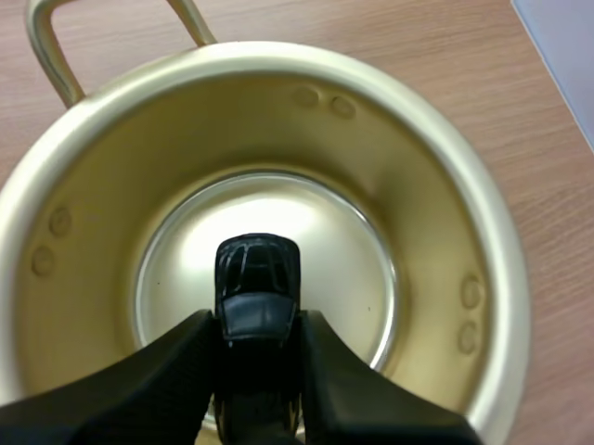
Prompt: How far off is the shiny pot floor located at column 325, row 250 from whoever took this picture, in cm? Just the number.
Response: 17.8

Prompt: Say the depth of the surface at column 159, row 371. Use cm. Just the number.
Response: 7.2

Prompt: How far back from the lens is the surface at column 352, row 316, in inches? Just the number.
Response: 6.7

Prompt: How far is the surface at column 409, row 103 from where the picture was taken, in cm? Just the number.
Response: 12.7

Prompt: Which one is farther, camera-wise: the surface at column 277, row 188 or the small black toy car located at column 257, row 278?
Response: surface at column 277, row 188

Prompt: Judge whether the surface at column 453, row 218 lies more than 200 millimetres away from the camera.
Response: No.

